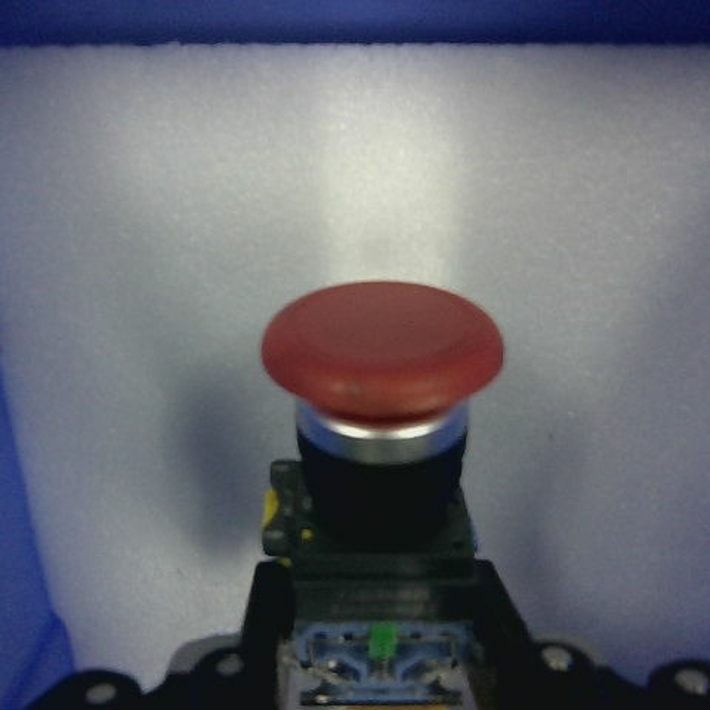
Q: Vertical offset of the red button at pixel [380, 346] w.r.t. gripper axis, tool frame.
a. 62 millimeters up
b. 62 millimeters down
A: a
